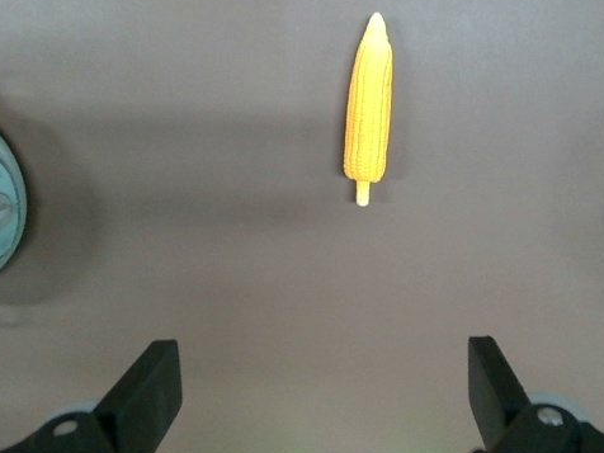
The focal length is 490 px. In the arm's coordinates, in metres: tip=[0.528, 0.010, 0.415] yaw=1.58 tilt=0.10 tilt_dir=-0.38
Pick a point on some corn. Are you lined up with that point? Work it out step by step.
Corn: pixel (371, 84)
Spot straight below the gripper: (357, 150)
Offset right in the image ≈ 0.016 m
Offset up in the image ≈ 0.070 m
Image right, in the arm's axes = (cos(yaw), sin(yaw)) = (cos(1.58), sin(1.58)) = (-0.009, 1.000)
Image up, in the arm's axes = (-sin(yaw), cos(yaw)) = (-1.000, -0.009)
Move = offset right × image right + offset up × image up = 0.016 × (-0.009, 1.000) + 0.070 × (-1.000, -0.009) = (-0.070, 0.015) m
Goal = tip + move = (0.528, 0.010) + (-0.070, 0.015) = (0.458, 0.025) m
Length of the move = √((-0.070)² + 0.015²) = 0.072 m
Lined up (within 0.02 m)? 0.072 ≥ 0.02, so no
